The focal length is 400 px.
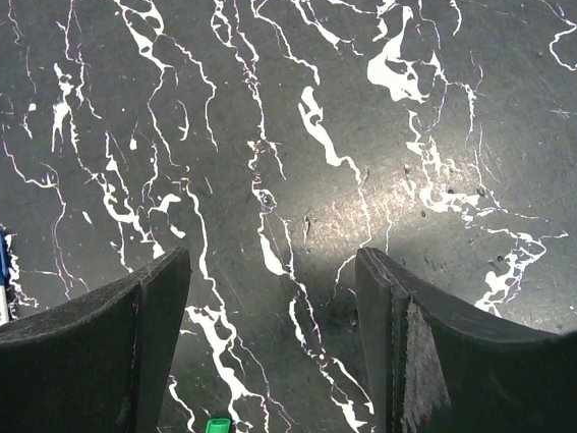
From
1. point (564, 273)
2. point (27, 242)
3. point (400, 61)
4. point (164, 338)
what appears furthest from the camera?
point (27, 242)

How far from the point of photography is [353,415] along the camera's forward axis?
0.744 feet

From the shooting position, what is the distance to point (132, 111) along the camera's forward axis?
0.889 feet

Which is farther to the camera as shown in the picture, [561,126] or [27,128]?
[27,128]

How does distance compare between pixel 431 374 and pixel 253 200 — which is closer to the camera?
pixel 431 374

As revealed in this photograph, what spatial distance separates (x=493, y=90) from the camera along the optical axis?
0.219 metres

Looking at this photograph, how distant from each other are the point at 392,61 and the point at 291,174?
89 mm

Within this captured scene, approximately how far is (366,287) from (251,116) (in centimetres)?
15.7

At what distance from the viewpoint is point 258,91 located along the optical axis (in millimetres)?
251

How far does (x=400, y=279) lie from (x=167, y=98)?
216mm

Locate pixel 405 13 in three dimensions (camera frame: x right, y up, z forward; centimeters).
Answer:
(6.9, 12.0, 23.2)

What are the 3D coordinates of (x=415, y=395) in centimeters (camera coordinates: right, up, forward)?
(2.6, -3.7, 8.3)

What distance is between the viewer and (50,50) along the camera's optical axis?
290 mm

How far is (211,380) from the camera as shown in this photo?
247 millimetres

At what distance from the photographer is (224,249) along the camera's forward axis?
0.250m

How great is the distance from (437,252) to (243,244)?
0.371ft

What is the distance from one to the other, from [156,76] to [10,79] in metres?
0.122

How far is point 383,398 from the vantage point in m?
0.109

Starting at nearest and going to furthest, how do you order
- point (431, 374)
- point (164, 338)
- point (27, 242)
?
point (431, 374)
point (164, 338)
point (27, 242)

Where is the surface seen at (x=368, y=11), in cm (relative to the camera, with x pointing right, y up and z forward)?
(4.9, 12.3, 23.7)

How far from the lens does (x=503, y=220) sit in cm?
21.4

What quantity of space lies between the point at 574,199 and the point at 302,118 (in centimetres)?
15.5
